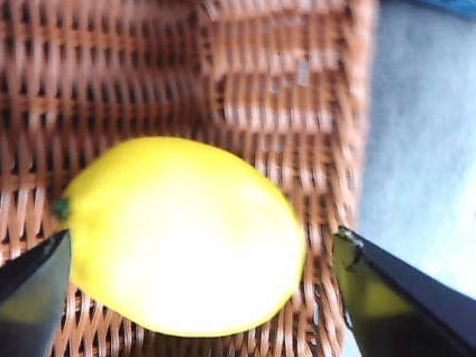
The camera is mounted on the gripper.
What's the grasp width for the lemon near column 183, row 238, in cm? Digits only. 7.3
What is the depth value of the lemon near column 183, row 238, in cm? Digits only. 13.4
